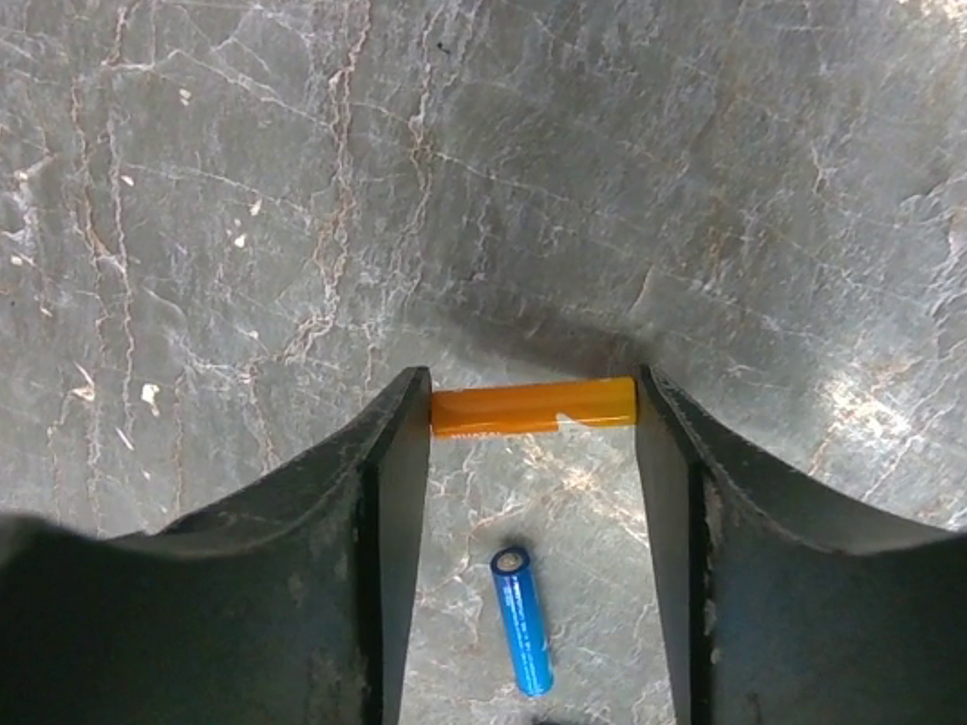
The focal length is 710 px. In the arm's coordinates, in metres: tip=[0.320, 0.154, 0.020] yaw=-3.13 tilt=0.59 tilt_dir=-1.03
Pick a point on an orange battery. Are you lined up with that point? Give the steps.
Orange battery: at (593, 402)
Going straight down, the gripper lands at: (533, 389)
Offset right in the image ≈ 0.014 m
Offset up in the image ≈ 0.000 m
Image right, in the arm's axes = (cos(yaw), sin(yaw)) = (cos(-3.13), sin(-3.13)) = (-1.000, -0.012)
Image up, in the arm's axes = (-sin(yaw), cos(yaw)) = (0.012, -1.000)
Move = offset right * image right + offset up * image up = 0.014 * (-1.000, -0.012) + 0.000 * (0.012, -1.000) = (-0.014, 0.000) m
New position = tip + move = (0.320, 0.154) + (-0.014, 0.000) = (0.306, 0.154) m
Length of the move = sqrt((-0.014)^2 + 0.000^2) = 0.014 m
Lined up (within 0.02 m)? 0.014 < 0.02, so yes
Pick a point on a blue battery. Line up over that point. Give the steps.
Blue battery: at (525, 631)
Going straight down, the gripper lands at: (533, 389)
Offset right in the image ≈ -0.005 m
Offset up in the image ≈ -0.073 m
Image right, in the arm's axes = (cos(yaw), sin(yaw)) = (cos(-3.13), sin(-3.13)) = (-1.000, -0.012)
Image up, in the arm's axes = (-sin(yaw), cos(yaw)) = (0.012, -1.000)
Move = offset right * image right + offset up * image up = -0.005 * (-1.000, -0.012) + (-0.073) * (0.012, -1.000) = (0.004, 0.073) m
New position = tip + move = (0.320, 0.154) + (0.004, 0.073) = (0.324, 0.227) m
Length of the move = sqrt(0.004^2 + 0.073^2) = 0.073 m
Lined up before the move (within 0.02 m)? 0.073 >= 0.02, so no
